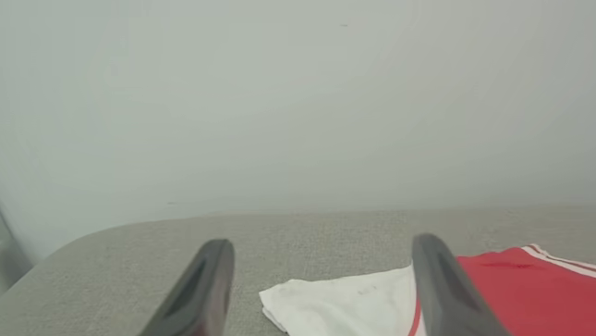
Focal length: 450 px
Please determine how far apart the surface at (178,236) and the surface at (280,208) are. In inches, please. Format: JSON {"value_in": 8.6}
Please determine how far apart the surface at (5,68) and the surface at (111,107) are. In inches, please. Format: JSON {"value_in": 5.5}
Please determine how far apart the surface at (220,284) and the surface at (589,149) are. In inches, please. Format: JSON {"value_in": 24.0}
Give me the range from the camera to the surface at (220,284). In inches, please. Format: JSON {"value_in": 3.6}
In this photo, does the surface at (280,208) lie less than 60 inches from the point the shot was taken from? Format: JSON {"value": true}
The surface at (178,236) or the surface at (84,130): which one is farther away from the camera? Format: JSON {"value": "surface at (84,130)"}
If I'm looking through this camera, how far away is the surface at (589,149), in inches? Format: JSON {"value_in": 21.9}
